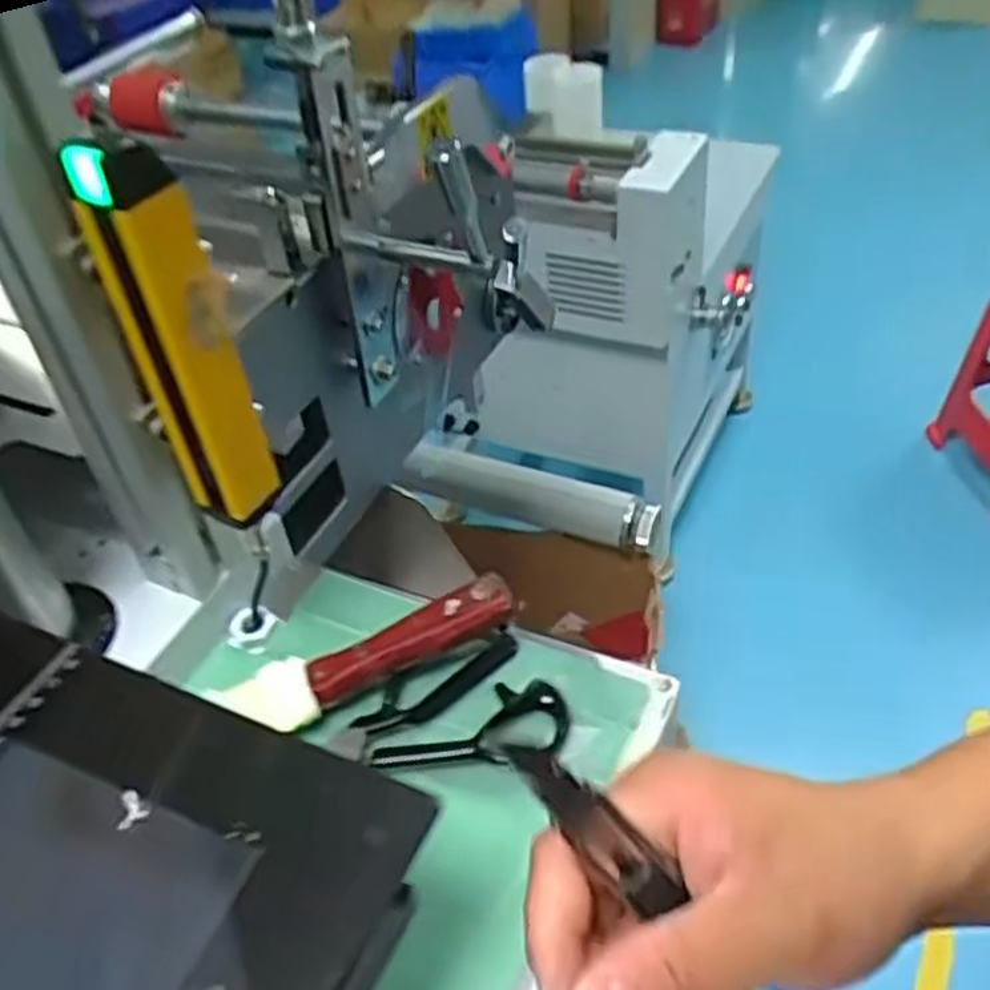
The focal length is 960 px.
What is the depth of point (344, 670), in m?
0.487
